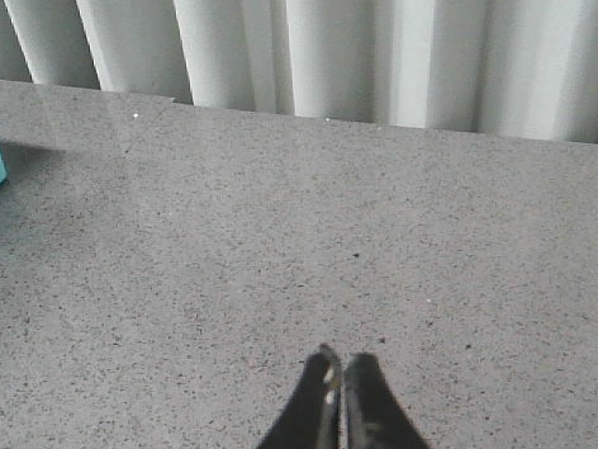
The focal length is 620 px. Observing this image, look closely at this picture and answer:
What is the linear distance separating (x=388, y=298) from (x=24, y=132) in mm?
455

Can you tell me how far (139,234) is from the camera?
1.798ft

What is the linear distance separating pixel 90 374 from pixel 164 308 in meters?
0.07

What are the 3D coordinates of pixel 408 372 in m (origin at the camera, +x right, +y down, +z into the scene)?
(0.074, 0.100, 0.415)

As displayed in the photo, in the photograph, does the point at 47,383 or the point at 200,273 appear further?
the point at 200,273

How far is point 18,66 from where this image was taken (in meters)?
0.82

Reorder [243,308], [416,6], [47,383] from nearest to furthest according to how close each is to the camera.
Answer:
[47,383] < [243,308] < [416,6]

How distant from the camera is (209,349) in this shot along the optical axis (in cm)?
44.3

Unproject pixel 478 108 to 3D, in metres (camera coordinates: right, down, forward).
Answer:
(0.198, -0.128, 0.675)

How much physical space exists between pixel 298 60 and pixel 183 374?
1.213ft

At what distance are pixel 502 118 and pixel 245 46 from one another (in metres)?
0.29

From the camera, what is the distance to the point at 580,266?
48.0 cm

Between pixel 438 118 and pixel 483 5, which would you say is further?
pixel 438 118

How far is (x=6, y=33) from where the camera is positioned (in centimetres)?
80.3

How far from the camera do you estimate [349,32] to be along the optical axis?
2.126ft

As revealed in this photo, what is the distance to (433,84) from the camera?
2.067ft

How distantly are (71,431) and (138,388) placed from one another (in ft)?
0.15

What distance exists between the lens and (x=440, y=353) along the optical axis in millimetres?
425

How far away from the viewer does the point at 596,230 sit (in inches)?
20.23

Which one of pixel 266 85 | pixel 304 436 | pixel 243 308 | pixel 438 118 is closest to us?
pixel 304 436

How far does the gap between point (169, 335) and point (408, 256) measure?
0.20m

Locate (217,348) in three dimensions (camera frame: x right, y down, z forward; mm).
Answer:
(-57, 87, 443)

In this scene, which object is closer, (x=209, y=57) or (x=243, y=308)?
(x=243, y=308)
